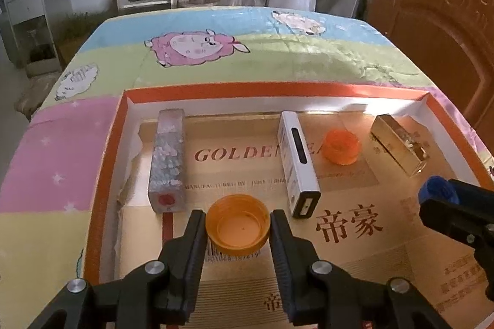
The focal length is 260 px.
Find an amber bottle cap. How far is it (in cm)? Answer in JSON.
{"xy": [237, 231], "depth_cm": 11.7}
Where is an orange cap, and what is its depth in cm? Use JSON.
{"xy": [341, 147], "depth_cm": 18.5}
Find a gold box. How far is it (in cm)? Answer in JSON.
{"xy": [400, 147], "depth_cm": 18.6}
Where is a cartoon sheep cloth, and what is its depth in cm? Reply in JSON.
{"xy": [200, 48], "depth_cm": 30.7}
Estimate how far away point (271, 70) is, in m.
0.28
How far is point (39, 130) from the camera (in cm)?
19.5
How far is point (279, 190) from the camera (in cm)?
16.8
